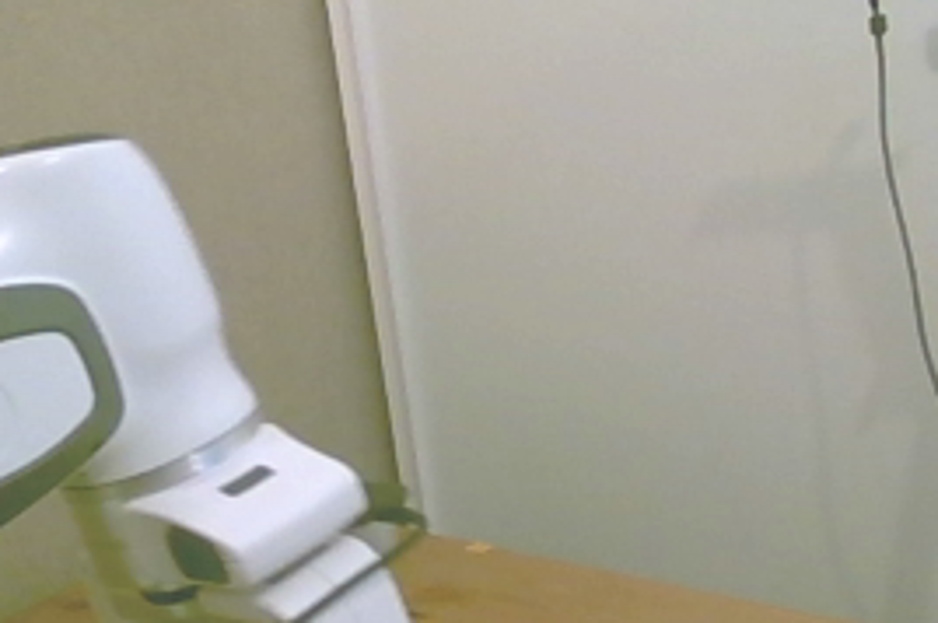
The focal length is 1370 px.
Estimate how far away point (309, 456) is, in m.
0.542
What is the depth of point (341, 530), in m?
0.520
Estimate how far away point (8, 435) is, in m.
0.467
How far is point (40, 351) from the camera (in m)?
0.474
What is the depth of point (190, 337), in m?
0.529
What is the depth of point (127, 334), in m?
0.512
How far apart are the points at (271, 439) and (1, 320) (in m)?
0.128
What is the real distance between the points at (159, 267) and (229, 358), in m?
0.052
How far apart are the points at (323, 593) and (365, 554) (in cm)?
2.4
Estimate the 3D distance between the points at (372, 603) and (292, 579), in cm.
3.2
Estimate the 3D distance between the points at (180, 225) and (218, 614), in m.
0.160
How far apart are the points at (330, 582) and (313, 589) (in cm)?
0.8
